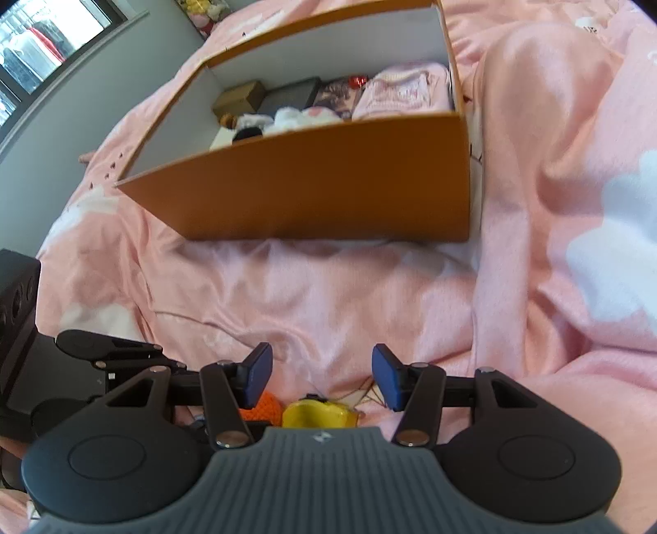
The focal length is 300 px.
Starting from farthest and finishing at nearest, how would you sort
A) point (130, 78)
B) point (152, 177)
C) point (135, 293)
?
point (130, 78) → point (135, 293) → point (152, 177)

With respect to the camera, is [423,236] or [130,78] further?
[130,78]

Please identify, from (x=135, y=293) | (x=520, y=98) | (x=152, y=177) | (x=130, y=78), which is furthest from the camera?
(x=130, y=78)

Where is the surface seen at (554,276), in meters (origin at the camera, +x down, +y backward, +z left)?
(-0.006, -0.130, -0.129)

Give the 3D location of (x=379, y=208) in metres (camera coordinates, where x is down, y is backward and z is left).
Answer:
(-0.048, -0.184, -0.039)

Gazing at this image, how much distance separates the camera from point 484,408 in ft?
0.220

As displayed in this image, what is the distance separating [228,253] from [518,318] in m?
0.232

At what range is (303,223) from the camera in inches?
8.58

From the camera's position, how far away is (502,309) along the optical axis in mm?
142

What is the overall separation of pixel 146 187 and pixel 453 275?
9.57 inches

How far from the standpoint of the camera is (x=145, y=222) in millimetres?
332

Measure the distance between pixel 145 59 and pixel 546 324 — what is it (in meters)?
2.137

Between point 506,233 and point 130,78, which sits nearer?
point 506,233

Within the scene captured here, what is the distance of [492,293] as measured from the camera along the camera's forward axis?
0.149 metres

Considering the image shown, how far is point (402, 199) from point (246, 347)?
0.154m

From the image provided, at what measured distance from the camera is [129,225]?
13.20 inches

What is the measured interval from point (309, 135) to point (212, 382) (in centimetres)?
11.8

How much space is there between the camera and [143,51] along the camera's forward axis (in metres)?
1.221

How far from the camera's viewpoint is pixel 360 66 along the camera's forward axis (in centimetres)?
27.5

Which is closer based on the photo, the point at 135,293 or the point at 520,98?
the point at 520,98

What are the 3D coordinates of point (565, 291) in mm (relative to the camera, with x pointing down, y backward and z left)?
(2, -121, -129)

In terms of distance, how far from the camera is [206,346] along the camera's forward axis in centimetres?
23.7

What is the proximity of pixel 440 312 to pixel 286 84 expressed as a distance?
0.321 meters
